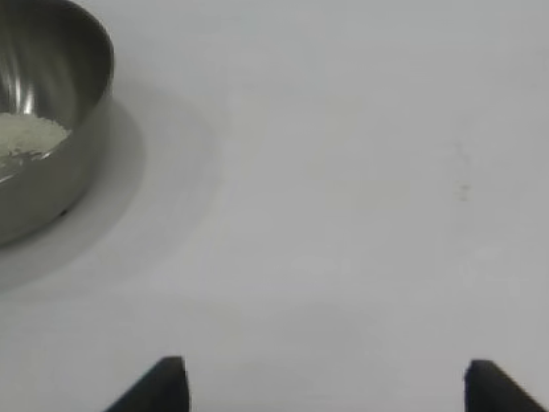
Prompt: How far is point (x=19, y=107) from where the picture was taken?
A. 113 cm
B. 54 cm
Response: B

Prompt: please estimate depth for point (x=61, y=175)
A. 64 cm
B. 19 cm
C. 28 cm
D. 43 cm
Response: D

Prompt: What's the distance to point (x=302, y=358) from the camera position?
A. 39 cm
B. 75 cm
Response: A

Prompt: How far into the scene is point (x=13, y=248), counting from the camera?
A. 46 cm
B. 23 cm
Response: A

